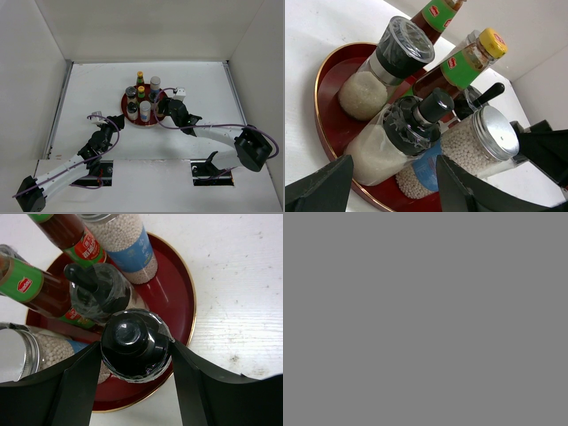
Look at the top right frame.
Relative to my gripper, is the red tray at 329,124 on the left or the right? left
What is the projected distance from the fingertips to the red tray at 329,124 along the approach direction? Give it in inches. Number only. 4.6
